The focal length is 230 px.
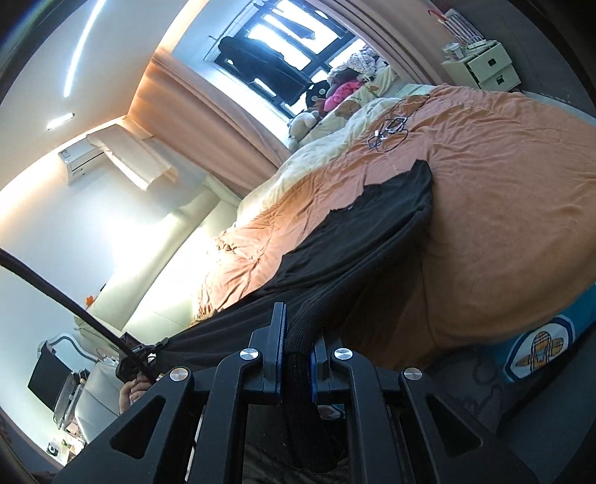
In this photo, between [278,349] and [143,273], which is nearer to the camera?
[278,349]

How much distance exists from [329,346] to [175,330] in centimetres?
124.7

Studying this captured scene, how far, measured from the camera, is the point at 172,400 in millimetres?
53

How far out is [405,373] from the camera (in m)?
0.07

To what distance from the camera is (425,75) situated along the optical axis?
3.825 feet

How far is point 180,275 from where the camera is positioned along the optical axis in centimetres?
133.6

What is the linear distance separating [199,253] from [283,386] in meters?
1.62

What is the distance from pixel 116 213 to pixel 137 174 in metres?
0.33

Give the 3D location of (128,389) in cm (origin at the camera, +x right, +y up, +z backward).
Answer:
(-29.3, -24.2, -27.3)

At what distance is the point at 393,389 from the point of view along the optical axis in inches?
2.54

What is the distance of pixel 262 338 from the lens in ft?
0.32

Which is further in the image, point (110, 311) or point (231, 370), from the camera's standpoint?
point (110, 311)

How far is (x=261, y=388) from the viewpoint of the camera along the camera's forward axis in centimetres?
6.8

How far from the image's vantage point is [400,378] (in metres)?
0.07

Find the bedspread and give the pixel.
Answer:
(502, 185)

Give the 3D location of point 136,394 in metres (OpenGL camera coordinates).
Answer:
(-0.268, -0.241, -0.266)

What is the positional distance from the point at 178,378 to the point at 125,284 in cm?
137.6
